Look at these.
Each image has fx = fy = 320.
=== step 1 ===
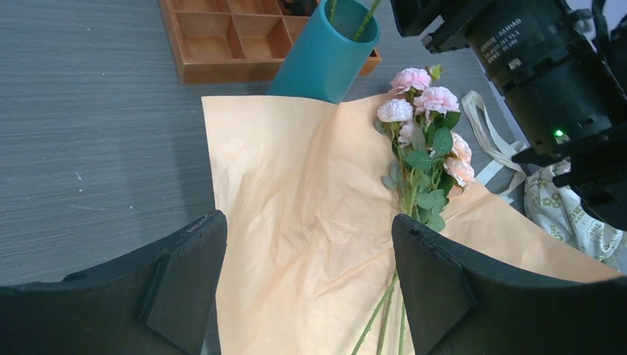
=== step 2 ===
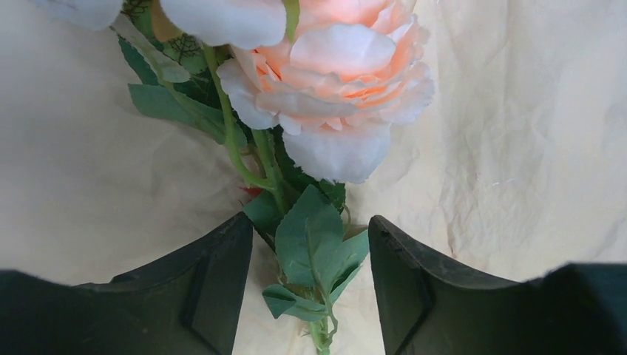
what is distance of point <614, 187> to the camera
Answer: 16.1 centimetres
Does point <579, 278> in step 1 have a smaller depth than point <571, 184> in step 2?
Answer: no
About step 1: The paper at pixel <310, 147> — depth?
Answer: 36.1 centimetres
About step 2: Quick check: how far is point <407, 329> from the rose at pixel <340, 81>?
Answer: 6.7 centimetres
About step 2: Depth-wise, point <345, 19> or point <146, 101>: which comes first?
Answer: point <345, 19>
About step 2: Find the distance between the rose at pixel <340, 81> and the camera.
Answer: 7.9 centimetres
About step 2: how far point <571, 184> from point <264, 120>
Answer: 16.5 centimetres
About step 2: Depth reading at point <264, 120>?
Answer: 8.7 centimetres
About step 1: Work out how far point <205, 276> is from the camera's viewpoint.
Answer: 12.0 centimetres
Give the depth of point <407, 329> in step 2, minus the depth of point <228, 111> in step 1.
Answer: -21.1 centimetres
